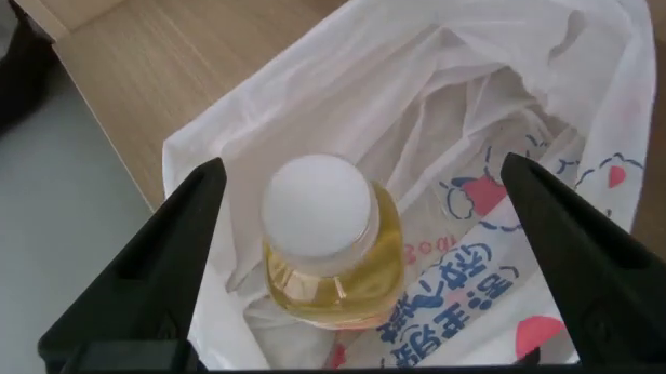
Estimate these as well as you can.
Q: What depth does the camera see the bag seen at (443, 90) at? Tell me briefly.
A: The bag seen at (443, 90) appears at a camera distance of 12 inches.
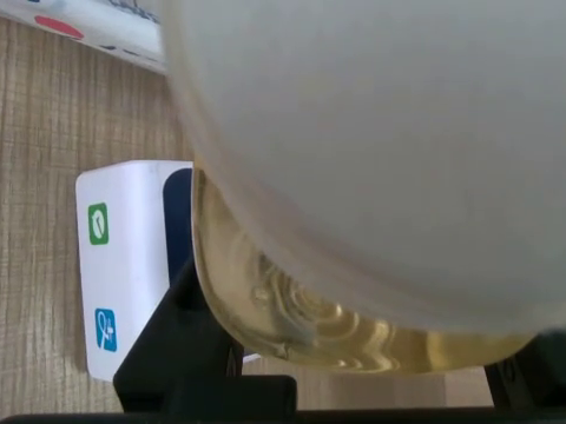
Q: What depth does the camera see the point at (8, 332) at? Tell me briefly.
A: The point at (8, 332) appears at a camera distance of 7 inches.
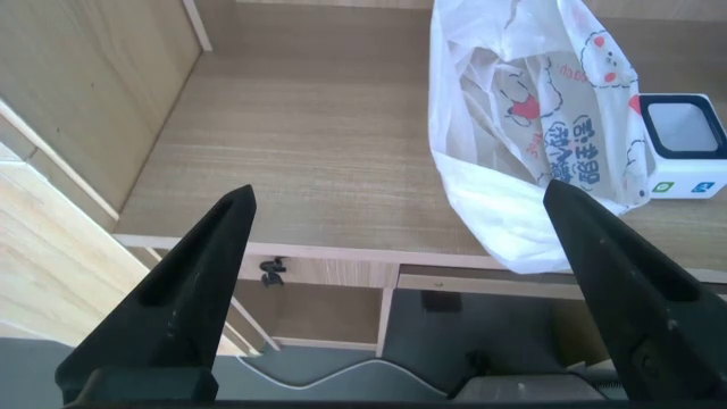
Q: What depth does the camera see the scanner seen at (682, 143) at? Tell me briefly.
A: The scanner seen at (682, 143) appears at a camera distance of 16 inches.
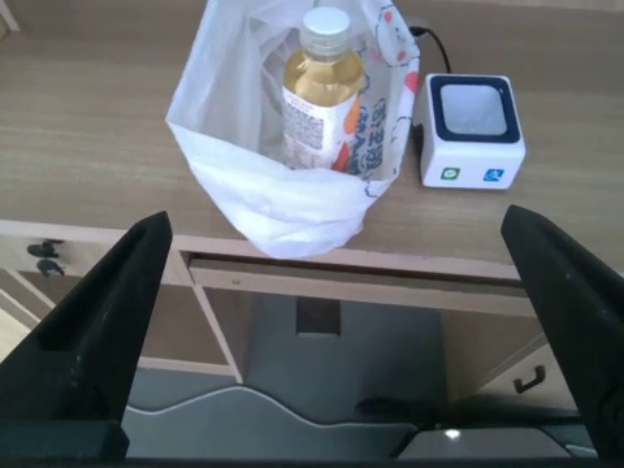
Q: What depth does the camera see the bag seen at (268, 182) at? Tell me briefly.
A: The bag seen at (268, 182) appears at a camera distance of 14 inches.
